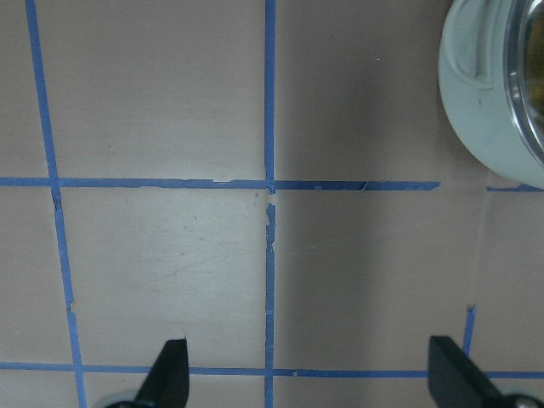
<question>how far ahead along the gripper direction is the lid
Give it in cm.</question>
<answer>13.1 cm.</answer>
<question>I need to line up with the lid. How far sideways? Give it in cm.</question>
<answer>Right by 15.9 cm.</answer>
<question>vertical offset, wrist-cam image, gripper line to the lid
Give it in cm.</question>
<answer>Up by 15.4 cm.</answer>
